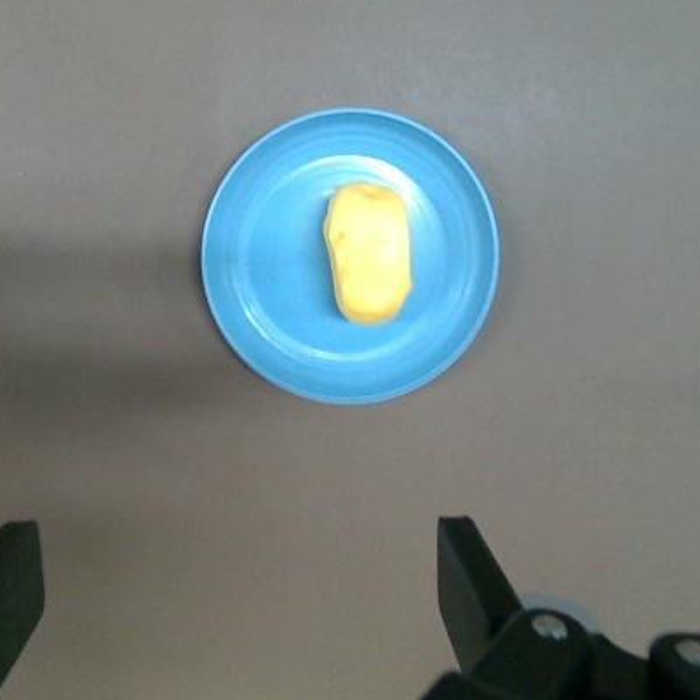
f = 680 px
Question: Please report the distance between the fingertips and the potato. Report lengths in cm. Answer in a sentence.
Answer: It's 27 cm.

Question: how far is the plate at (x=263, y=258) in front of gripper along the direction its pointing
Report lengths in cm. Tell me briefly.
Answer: Around 31 cm forward.

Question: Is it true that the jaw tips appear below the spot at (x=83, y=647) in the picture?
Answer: No.

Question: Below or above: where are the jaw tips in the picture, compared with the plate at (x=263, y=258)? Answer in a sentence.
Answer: In the picture, the jaw tips are below the plate at (x=263, y=258).

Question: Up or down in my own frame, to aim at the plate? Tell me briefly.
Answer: Up, in the image.

